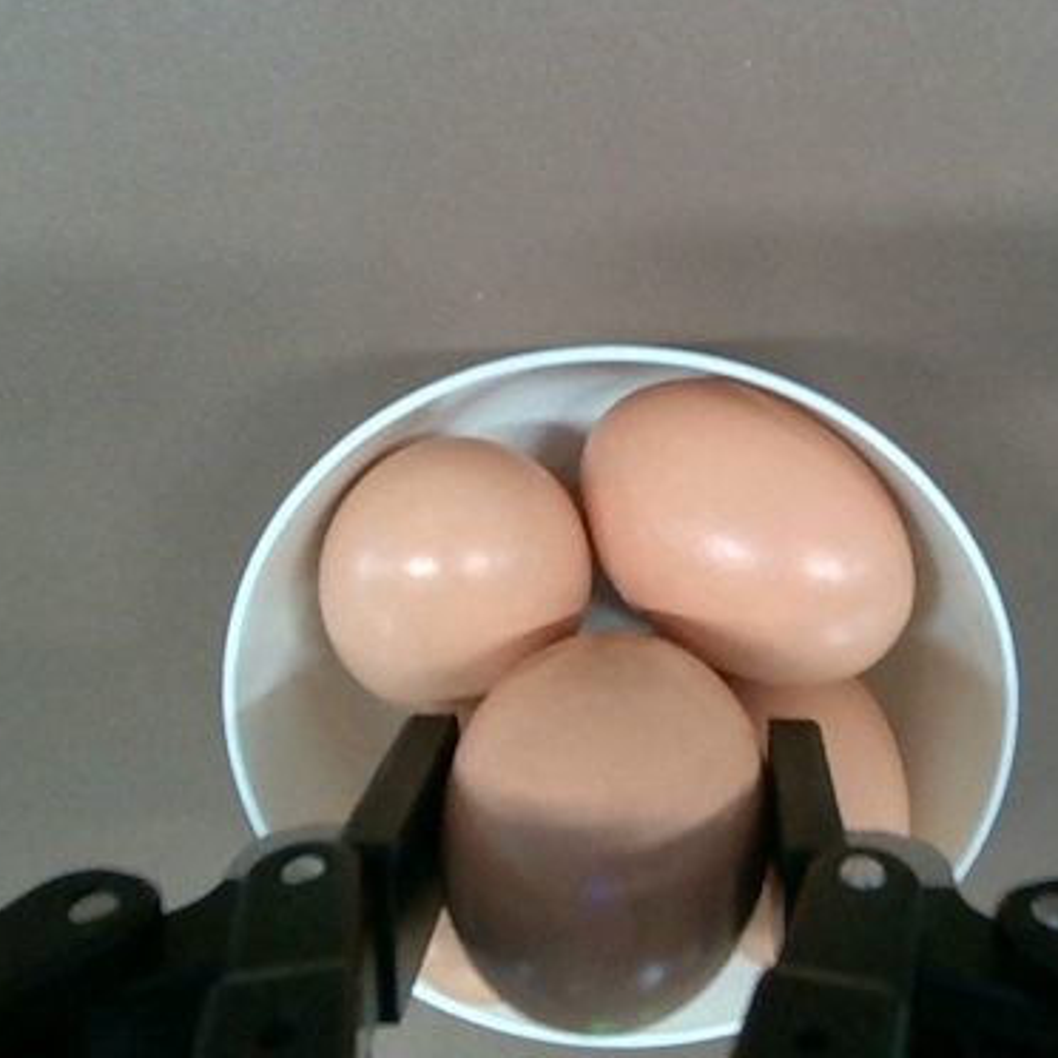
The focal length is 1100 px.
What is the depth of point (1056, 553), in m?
0.207
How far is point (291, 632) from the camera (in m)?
0.168
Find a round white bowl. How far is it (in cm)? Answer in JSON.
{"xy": [305, 732], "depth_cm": 17.1}
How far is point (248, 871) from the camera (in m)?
0.116
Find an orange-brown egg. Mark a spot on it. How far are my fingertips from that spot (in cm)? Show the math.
Where the fingertips would meet: pixel (617, 780), depth ~ 16.4 cm
Orange-brown egg: pixel (604, 817), depth ~ 12.7 cm
Ahead = object depth - fingertip depth = 12.7 - 16.4 = -3.7 cm
Right of the fingertips ~ 0.1 cm
Down from the fingertips ~ -0.9 cm
Total distance = sqrt(ahead**2 + right**2 + down**2) = sqrt((-3.7)**2 + 0.1**2 + (-0.9)**2) = 3.8 cm
